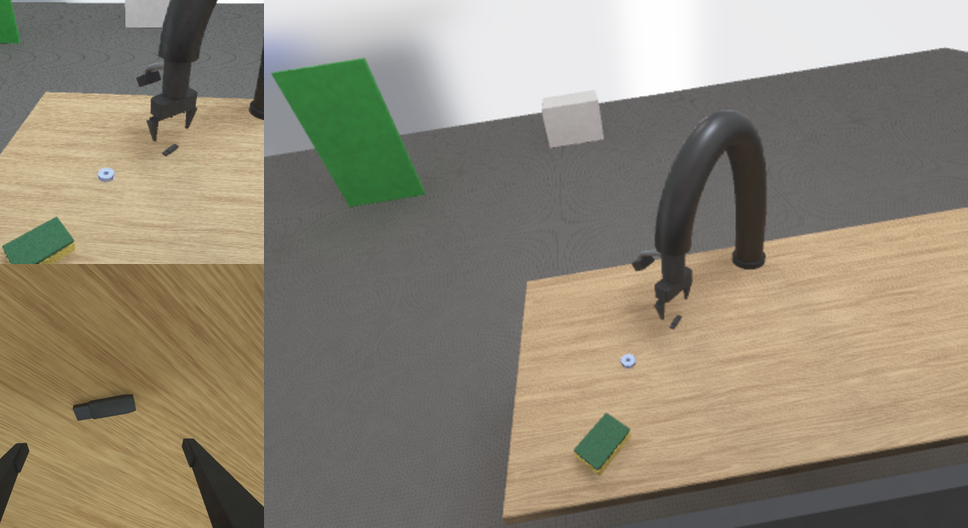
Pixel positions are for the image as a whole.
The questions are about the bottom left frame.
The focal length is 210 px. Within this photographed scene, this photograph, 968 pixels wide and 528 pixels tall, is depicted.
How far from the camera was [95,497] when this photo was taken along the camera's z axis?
218 millimetres

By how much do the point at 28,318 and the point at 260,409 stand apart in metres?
0.174

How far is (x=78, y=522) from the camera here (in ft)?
0.804

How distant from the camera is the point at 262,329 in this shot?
0.132 m

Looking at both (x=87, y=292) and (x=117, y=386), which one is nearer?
(x=87, y=292)

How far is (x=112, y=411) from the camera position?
14.8cm

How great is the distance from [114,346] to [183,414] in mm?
75

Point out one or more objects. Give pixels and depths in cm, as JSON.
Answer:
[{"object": "plug", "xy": [105, 407], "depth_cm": 14.6}]

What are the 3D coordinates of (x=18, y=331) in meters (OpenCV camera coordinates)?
(-0.068, -0.039, 0.121)

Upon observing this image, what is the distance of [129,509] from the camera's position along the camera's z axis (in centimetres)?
23.4

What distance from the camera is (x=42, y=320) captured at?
11.9 cm

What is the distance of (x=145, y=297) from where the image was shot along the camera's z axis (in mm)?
117

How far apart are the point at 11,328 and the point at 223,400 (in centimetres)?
15.1

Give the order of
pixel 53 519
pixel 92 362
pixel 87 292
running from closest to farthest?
pixel 87 292
pixel 92 362
pixel 53 519

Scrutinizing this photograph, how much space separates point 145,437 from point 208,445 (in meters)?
0.056

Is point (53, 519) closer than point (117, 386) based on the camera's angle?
No

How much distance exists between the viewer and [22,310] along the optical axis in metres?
0.115

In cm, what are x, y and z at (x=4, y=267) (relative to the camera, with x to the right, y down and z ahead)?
(-6.6, -6.7, 10.4)
